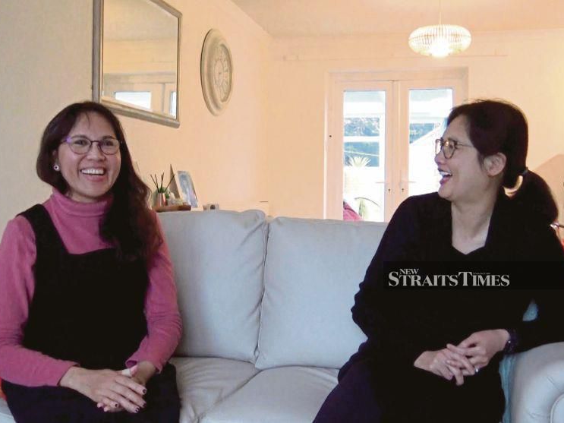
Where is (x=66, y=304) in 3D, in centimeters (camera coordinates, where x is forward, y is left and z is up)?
(143, 54, -23)

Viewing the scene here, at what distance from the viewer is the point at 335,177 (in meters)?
6.37

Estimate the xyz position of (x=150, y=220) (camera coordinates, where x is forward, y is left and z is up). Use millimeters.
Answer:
(1621, 368, -26)

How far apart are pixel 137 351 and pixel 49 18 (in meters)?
1.67

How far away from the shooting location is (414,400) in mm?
1315

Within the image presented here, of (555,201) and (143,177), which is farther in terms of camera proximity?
(143,177)

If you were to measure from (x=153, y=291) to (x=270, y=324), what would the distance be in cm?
45

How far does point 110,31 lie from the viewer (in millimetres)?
2962

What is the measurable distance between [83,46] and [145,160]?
0.82 meters

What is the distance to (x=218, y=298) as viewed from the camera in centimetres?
190

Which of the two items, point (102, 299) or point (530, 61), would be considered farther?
point (530, 61)

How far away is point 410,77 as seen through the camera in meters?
6.21

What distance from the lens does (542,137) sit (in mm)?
5791

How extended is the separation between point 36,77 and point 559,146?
5024 millimetres

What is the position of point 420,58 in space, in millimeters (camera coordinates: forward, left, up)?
(5993, -1414, 1563)

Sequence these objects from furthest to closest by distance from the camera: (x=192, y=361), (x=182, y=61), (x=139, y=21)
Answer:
(x=182, y=61) > (x=139, y=21) > (x=192, y=361)

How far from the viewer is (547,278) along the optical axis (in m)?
1.54

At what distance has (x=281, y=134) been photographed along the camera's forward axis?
6.27m

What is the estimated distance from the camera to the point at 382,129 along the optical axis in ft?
20.6

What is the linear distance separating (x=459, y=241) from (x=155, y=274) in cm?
84

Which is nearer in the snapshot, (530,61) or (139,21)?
(139,21)

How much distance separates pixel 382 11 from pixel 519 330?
4.23m

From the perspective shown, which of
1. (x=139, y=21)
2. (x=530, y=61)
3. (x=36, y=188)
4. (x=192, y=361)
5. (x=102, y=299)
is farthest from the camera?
(x=530, y=61)
